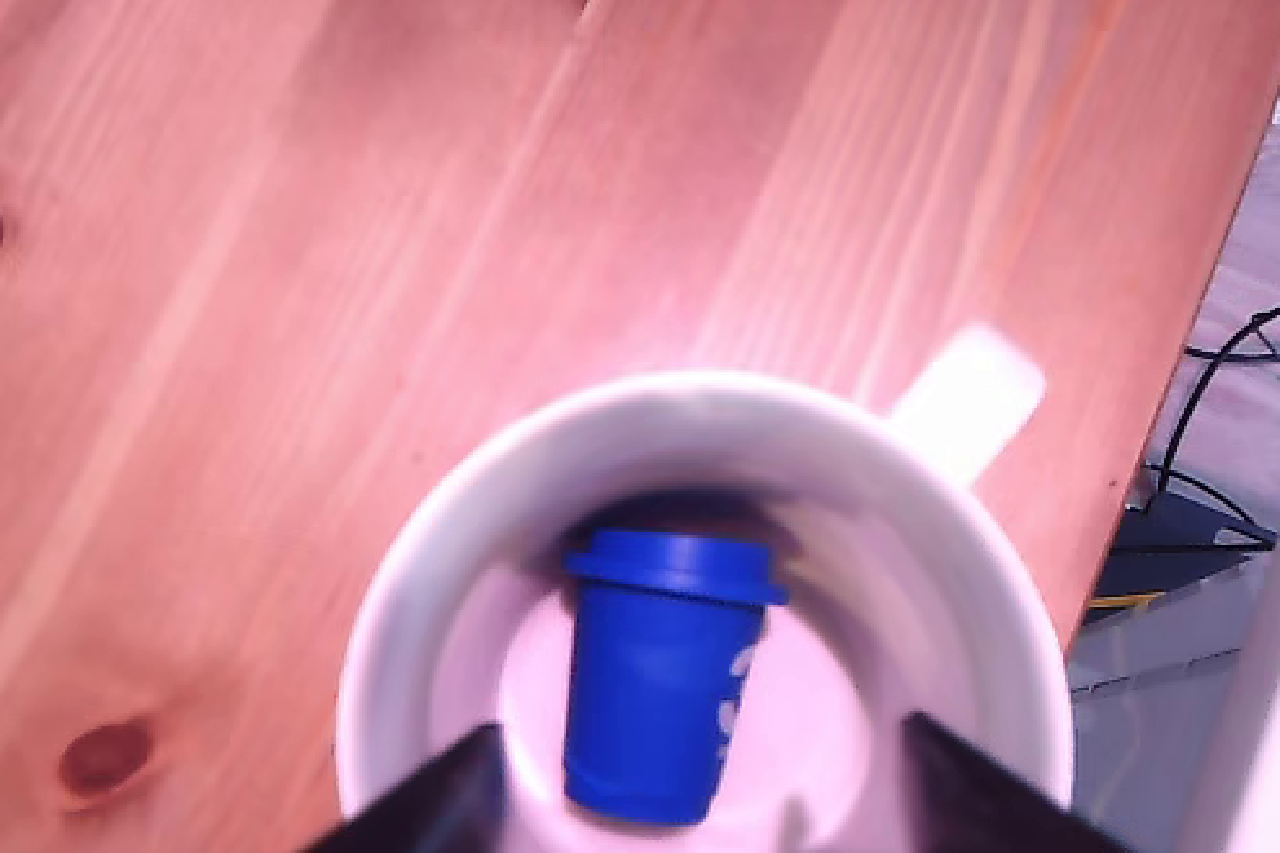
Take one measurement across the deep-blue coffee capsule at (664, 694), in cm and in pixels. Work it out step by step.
True size ≈ 4.6 cm
Endpoints: (654, 828), (678, 534)
Size in the image = √((678 − 654)² + (828 − 534)²) = 295 px
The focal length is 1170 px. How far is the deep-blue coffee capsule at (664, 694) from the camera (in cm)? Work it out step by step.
Distance = focal length × true size / size in the image = 1170 × 4.6 / 295 = 18.2 cm
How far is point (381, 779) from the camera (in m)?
0.135
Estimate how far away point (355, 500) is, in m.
0.218
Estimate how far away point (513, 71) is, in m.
0.232
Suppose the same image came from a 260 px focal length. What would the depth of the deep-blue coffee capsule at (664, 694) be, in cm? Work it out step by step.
Distance = focal length × true size / size in the image = 260 × 4.6 / 295 = 4.1 cm
